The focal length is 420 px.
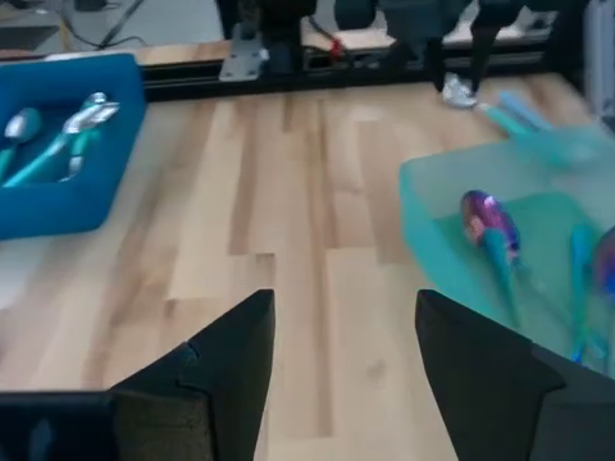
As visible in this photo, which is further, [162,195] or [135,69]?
[135,69]

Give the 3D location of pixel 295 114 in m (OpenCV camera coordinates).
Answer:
(-0.015, -0.144, 0.518)

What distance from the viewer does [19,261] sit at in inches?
14.98

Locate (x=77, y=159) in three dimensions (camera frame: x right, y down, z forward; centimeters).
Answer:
(-24.6, -7.6, 44.3)

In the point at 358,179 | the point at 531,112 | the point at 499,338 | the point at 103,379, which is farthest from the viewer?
the point at 531,112

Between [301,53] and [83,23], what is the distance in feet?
11.513

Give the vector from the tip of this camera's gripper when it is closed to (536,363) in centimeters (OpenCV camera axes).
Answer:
(2.6, 0.1, -4.3)

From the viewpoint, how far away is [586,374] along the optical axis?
0.063 m

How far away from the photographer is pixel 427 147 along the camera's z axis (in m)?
0.455

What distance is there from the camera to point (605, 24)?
47.2 cm

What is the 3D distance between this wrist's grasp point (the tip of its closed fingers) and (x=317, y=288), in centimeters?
23.0

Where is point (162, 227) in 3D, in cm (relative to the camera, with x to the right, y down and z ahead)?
(-14.0, -0.3, 39.8)

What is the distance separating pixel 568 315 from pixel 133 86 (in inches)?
20.07

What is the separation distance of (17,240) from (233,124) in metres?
0.262

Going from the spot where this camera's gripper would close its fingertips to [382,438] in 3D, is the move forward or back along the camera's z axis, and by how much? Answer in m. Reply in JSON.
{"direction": "forward", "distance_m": 0.148}

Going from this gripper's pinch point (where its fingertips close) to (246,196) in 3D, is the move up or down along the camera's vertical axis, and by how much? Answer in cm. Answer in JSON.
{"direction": "up", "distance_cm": 5.4}

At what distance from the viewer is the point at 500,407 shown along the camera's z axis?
0.068 metres

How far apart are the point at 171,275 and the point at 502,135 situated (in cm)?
38.0

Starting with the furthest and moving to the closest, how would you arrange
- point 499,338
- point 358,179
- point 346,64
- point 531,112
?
point 346,64
point 531,112
point 358,179
point 499,338

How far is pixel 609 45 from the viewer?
1.552ft

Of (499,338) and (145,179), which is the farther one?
(145,179)

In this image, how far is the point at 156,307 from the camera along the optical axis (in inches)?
13.23

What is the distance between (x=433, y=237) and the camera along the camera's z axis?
29.4 cm

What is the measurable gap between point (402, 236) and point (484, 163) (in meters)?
0.094

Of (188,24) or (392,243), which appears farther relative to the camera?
(188,24)

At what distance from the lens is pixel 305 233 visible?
380 mm

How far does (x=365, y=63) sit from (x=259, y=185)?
247 mm
